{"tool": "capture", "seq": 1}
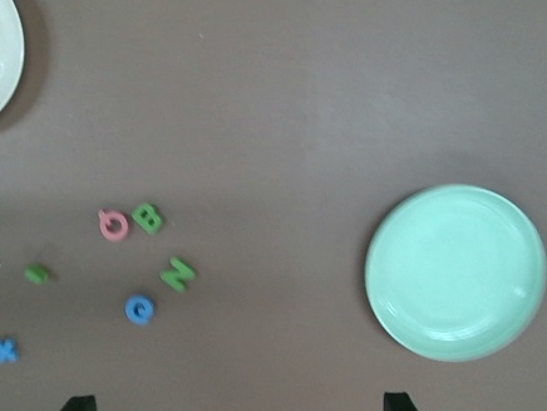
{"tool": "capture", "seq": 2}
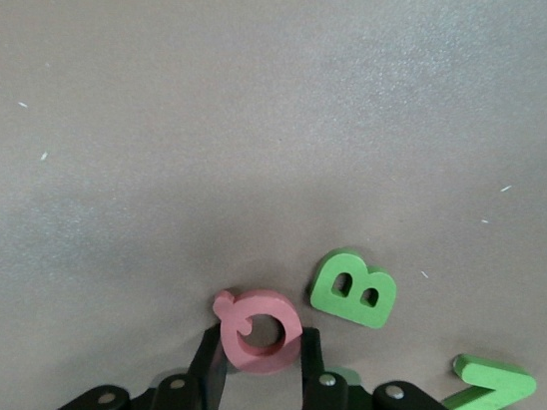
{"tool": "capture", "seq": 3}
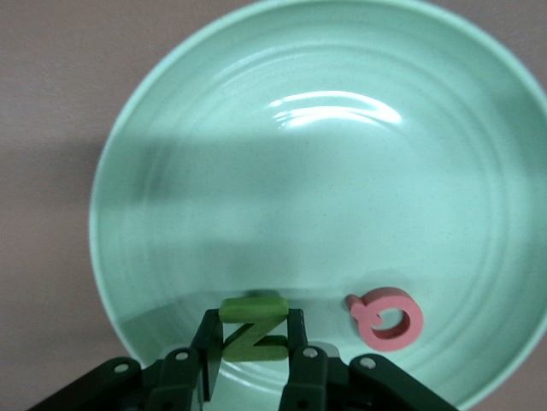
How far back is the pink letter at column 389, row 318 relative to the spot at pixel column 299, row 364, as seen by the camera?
5.3 centimetres
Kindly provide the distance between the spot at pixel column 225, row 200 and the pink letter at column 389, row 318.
9.9 centimetres
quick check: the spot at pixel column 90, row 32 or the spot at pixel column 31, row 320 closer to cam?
The spot at pixel column 90, row 32
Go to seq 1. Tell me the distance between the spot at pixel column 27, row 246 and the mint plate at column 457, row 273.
50.1 centimetres
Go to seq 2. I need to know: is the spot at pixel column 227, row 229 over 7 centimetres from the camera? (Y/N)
Y
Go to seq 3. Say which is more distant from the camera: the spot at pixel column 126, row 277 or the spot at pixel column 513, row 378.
The spot at pixel column 513, row 378
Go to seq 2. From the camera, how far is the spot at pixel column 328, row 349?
15.7 centimetres
